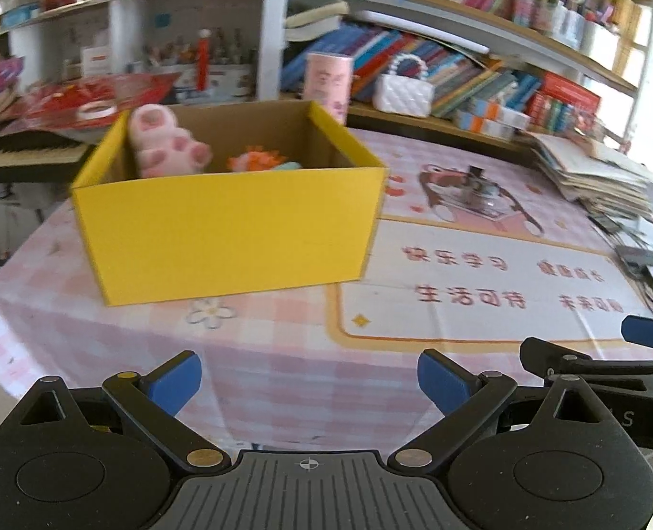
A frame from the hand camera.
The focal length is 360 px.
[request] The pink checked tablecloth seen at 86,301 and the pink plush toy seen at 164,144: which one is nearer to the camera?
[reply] pink checked tablecloth
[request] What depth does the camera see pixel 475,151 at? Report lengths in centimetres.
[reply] 79.1
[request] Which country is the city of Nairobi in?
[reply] Nairobi is in Kenya.
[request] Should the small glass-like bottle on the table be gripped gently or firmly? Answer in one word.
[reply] Gently
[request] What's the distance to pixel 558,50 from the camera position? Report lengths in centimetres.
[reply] 60.0
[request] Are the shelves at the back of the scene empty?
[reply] No, they are filled with books and other items.
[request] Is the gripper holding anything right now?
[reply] No, its jaws are open and empty.
